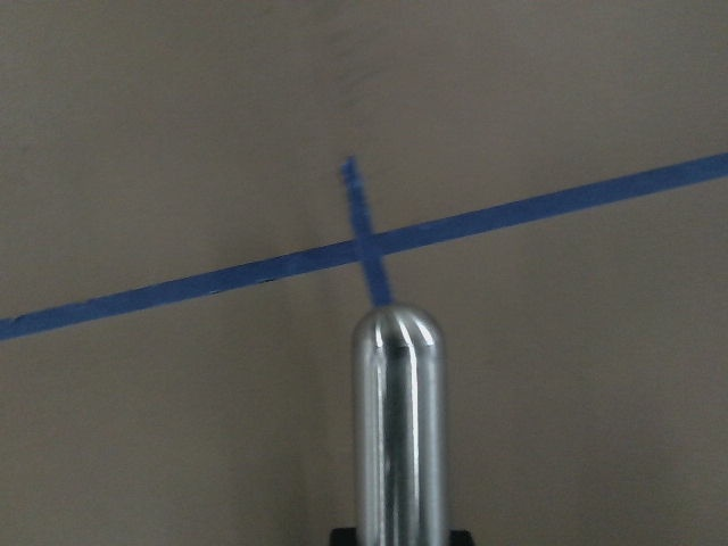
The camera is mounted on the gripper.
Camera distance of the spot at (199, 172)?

24.1 cm

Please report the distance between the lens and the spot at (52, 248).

24.5 cm

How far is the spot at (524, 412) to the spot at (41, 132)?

25.5 cm

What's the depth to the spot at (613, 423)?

22.2 cm

